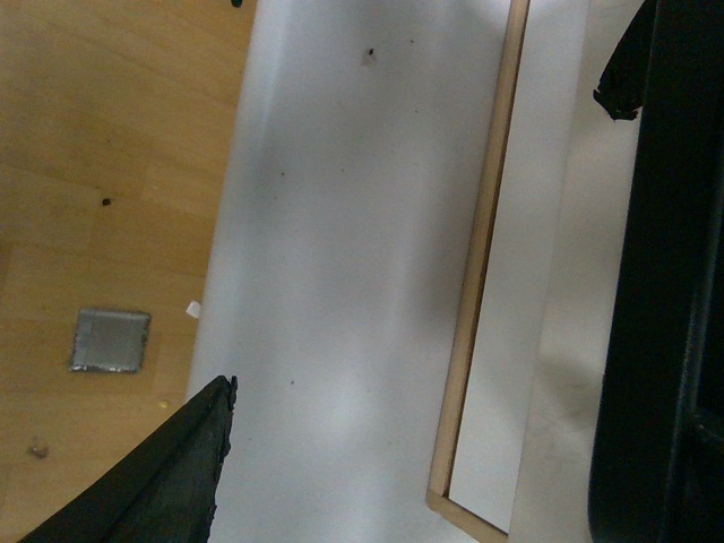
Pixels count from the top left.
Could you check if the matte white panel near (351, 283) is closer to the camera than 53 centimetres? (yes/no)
Yes
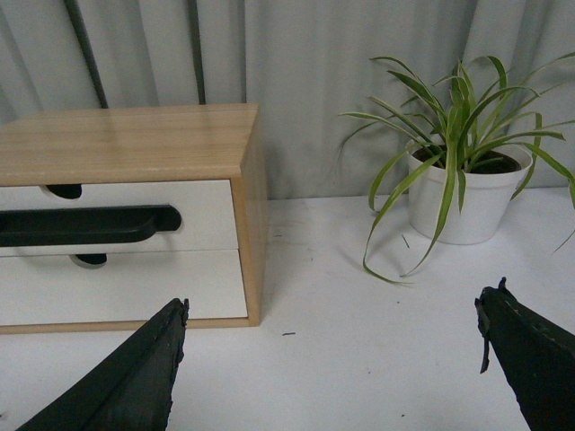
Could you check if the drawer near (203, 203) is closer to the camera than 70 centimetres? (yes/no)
Yes
